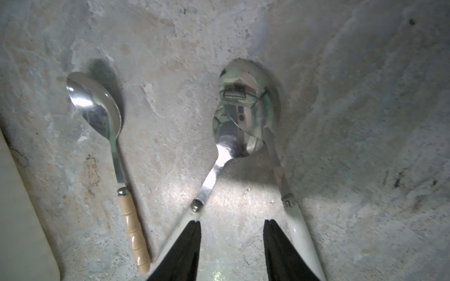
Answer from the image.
Moving forward 3 cm along where it's aimed, does the hand stay short of the spoon near column 91, row 98?
Yes.
How far is the spoon near column 91, row 98 displaced sideways from the gripper fingers? (Unit: centimeters)
10.6 to the left
